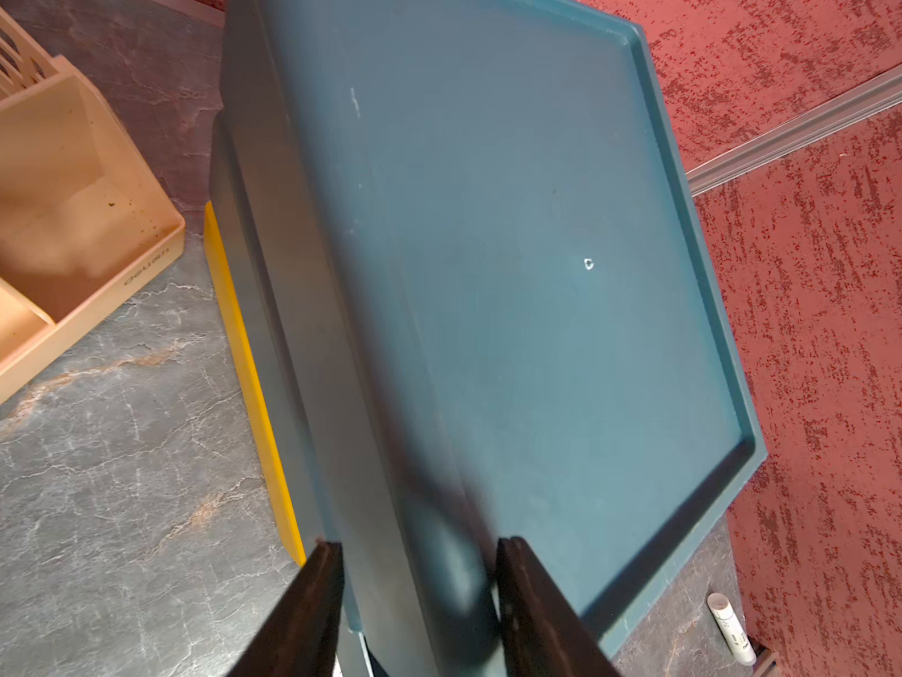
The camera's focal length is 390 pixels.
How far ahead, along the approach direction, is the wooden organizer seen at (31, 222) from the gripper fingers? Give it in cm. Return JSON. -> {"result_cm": 16.6}
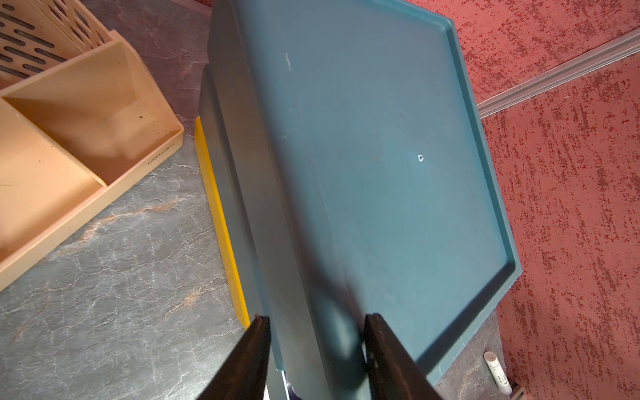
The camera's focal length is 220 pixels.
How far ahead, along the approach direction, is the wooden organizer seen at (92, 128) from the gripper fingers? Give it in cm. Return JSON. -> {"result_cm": 16.7}
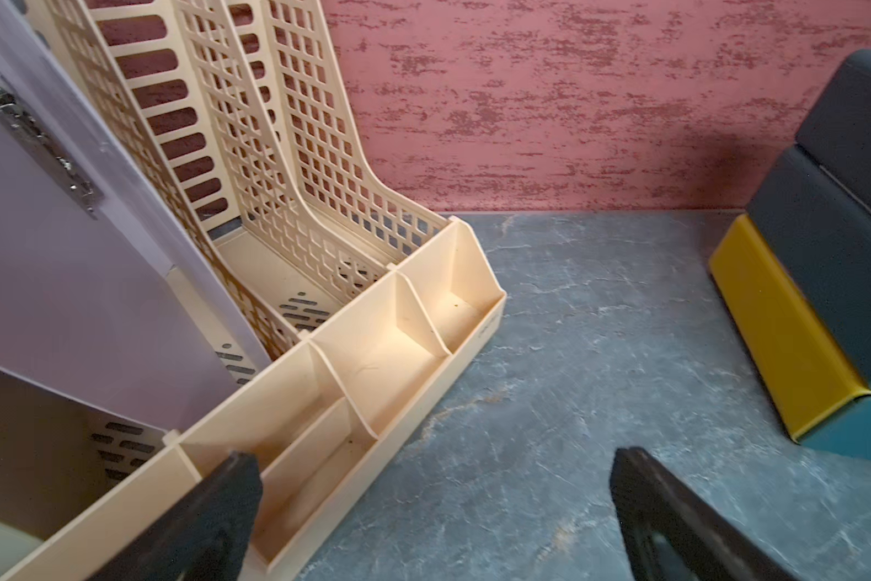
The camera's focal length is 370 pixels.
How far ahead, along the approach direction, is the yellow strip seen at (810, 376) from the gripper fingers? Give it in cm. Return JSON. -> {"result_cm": 15.5}
